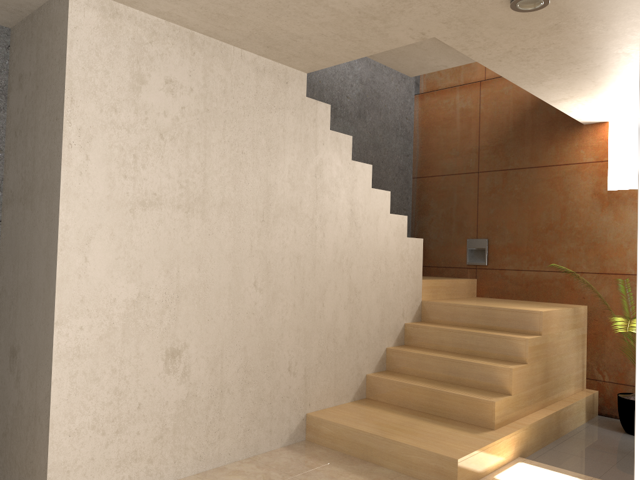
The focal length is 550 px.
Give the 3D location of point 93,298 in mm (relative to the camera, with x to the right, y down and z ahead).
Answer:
(-1105, 285, 2703)

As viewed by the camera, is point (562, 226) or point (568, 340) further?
point (562, 226)

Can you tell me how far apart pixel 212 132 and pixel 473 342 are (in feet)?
8.14

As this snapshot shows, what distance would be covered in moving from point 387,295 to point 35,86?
285 cm

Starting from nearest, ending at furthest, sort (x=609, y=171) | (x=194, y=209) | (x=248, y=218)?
(x=194, y=209)
(x=248, y=218)
(x=609, y=171)

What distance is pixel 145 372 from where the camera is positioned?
291 cm

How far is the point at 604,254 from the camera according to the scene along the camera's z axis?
4764 millimetres

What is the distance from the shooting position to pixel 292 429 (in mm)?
3692

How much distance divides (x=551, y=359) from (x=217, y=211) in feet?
9.13

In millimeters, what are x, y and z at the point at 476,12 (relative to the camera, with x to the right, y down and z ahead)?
(784, -1141, 2776)

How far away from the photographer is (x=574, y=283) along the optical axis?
492 cm

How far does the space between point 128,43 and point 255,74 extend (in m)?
0.84

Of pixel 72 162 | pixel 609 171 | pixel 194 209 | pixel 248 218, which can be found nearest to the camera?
pixel 72 162

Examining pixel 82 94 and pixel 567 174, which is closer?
pixel 82 94

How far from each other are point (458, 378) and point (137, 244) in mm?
2458

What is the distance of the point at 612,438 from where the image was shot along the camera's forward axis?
13.5 feet

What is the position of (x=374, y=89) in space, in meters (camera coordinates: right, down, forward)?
(0.55, -1.53, 5.63)

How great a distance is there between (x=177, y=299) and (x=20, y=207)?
0.95 m

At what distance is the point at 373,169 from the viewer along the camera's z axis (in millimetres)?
5627

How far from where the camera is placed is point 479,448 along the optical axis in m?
3.19

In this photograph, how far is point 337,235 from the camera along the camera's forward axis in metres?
4.01

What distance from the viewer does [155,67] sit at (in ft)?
9.67

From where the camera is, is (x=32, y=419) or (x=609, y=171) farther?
(x=609, y=171)
